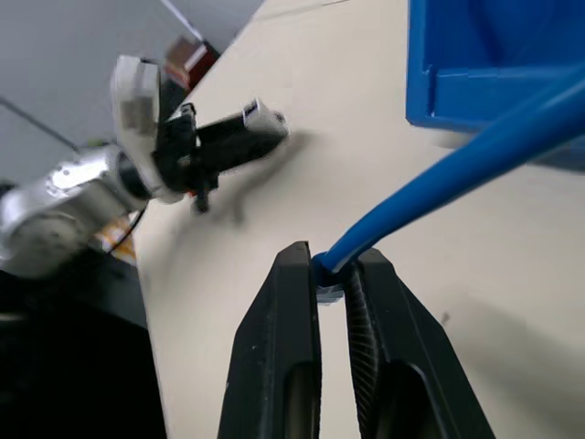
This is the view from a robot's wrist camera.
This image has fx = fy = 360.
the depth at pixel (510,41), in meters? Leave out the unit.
0.187
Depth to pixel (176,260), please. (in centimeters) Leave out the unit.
35.9
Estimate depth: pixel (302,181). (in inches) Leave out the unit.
11.2
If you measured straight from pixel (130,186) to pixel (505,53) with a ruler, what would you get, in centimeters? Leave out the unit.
28.4
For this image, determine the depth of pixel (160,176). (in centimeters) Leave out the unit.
28.4
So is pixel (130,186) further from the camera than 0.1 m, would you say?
Yes
